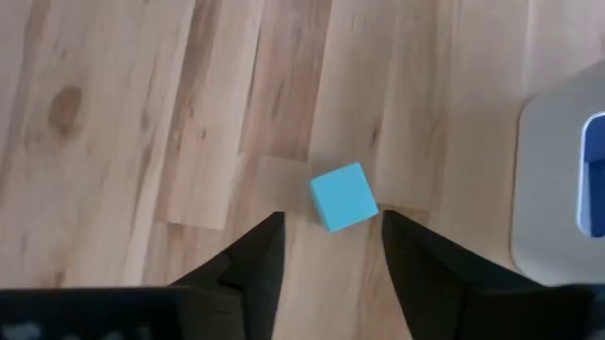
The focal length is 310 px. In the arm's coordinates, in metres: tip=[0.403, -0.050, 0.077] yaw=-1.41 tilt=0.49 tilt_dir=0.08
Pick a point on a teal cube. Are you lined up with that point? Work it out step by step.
Teal cube: pixel (344, 196)
Spot straight below the gripper: (323, 219)
Offset right in the image ≈ 0.011 m
Offset up in the image ≈ 0.012 m
Image right, in the arm's axes = (cos(yaw), sin(yaw)) = (cos(-1.41), sin(-1.41)) = (0.160, -0.987)
Image up, in the arm's axes = (-sin(yaw), cos(yaw)) = (0.987, 0.160)
Move = offset right * image right + offset up * image up = 0.011 * (0.160, -0.987) + 0.012 * (0.987, 0.160) = (0.014, -0.009) m
Target = tip + move = (0.403, -0.050) + (0.014, -0.009) = (0.417, -0.059) m
Distance to move = sqrt(0.014^2 + (-0.009)^2) = 0.017 m
Lined up (within 0.02 m)? 0.017 < 0.02, so yes
